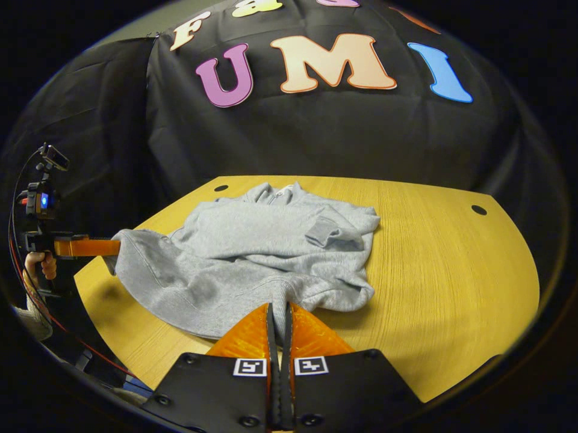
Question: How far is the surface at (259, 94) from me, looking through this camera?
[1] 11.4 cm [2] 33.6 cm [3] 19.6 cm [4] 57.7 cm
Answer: [4] 57.7 cm

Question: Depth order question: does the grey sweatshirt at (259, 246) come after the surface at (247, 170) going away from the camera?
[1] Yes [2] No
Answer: [2] No

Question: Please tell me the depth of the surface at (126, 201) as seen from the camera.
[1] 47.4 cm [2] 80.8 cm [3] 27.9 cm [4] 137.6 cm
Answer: [2] 80.8 cm

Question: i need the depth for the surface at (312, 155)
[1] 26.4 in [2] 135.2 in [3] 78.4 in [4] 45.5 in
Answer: [1] 26.4 in

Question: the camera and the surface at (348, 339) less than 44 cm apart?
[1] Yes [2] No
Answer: [1] Yes

